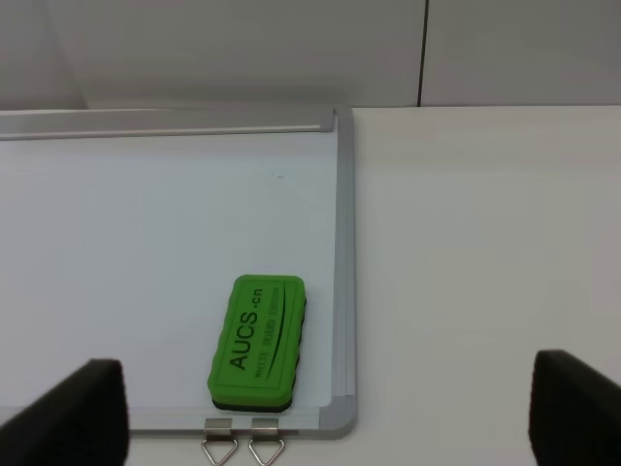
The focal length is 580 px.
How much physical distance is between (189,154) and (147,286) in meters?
0.180

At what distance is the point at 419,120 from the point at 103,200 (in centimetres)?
34.0

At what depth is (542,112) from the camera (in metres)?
0.628

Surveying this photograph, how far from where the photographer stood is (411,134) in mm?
619

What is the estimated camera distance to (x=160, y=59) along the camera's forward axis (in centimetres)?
64.6

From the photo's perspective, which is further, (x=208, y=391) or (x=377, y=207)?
(x=377, y=207)

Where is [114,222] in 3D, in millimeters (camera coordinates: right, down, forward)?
(-185, -14, 561)

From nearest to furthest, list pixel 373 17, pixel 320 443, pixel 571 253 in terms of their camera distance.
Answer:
pixel 320 443
pixel 571 253
pixel 373 17

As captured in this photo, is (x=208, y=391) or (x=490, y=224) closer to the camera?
(x=208, y=391)

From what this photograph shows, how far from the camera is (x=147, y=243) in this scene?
53.8 centimetres

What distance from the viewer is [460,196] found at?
0.546m

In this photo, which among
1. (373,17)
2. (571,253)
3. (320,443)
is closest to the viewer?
(320,443)

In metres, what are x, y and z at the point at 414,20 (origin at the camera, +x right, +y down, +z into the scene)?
(0.107, -0.218, 0.594)

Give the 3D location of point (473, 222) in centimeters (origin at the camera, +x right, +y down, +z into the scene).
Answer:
(14.7, -1.3, 52.0)

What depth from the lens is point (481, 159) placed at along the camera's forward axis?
0.579 meters

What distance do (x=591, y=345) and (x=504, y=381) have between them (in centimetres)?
7.2

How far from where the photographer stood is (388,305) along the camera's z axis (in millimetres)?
467

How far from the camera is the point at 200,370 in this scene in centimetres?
43.8

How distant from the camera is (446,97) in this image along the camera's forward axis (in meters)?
0.650

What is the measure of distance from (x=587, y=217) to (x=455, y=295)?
5.80 inches

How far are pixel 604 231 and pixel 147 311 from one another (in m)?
0.388

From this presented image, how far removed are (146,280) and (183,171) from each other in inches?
5.70

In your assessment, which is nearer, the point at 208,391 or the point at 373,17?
the point at 208,391
